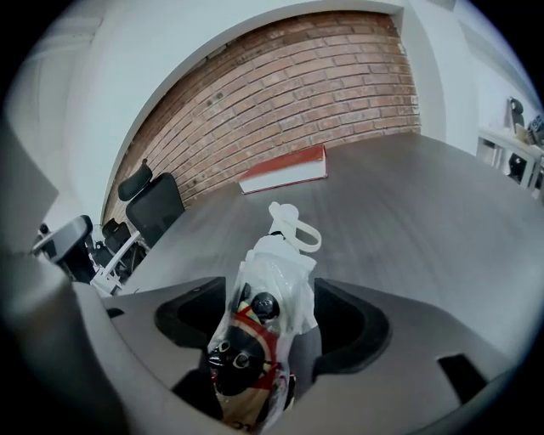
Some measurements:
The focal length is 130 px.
the spot at pixel (359, 170) distance to camera ... 26.5 cm
the spot at pixel (243, 101) distance from viewpoint ... 51.5 cm
the spot at pixel (250, 218) depth (from camera) ... 29.3 cm
the spot at pixel (155, 216) camera range ... 71.4 cm
the spot at pixel (214, 239) distance to camera ... 28.8 cm
true distance the spot at pixel (309, 135) to the spot at pixel (250, 218) ... 56.6 cm
the spot at pixel (227, 194) range from camera ... 53.0 cm
distance camera to the spot at pixel (309, 135) ... 58.2 cm
